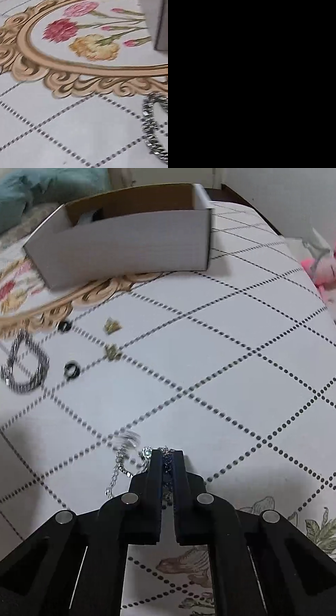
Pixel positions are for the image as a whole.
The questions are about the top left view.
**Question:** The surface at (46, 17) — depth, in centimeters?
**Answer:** The depth is 26.1 centimeters.

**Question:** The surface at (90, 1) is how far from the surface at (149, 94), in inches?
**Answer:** About 6.9 inches apart.

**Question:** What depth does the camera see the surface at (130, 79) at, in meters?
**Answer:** About 0.181 meters.

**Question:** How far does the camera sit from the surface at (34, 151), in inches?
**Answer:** It's about 6.0 inches away.

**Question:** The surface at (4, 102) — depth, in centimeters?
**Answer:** Somewhere near 18.6 centimeters.

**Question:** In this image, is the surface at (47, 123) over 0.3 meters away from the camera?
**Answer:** Nope

